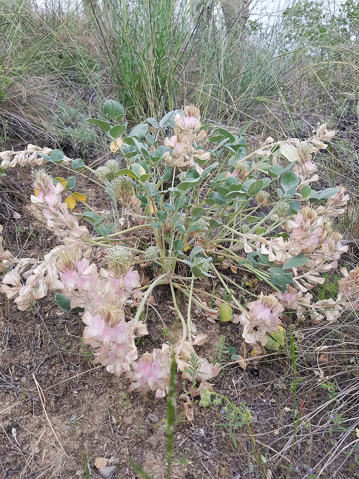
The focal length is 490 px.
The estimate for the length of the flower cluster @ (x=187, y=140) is 68 mm.
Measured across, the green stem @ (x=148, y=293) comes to 5 mm.
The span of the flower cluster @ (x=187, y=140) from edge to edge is 42 mm.
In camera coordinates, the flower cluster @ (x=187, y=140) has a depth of 538 mm.
